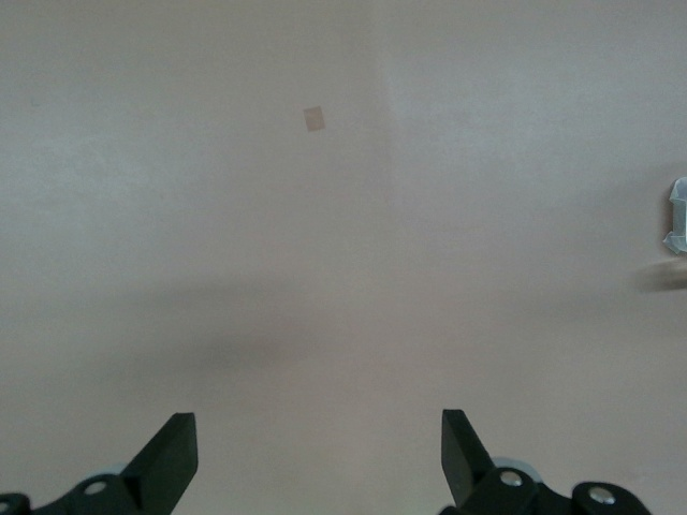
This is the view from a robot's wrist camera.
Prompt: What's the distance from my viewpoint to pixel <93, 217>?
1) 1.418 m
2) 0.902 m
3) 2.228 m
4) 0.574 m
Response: 4

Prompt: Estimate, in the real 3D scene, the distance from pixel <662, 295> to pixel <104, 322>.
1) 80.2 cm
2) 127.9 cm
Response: 1

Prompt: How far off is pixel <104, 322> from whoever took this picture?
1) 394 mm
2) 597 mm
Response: 2

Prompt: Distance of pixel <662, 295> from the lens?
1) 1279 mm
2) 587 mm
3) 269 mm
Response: 2

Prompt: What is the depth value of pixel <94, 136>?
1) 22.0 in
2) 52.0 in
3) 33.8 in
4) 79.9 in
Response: 1

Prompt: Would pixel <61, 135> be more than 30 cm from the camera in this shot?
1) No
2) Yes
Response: 2

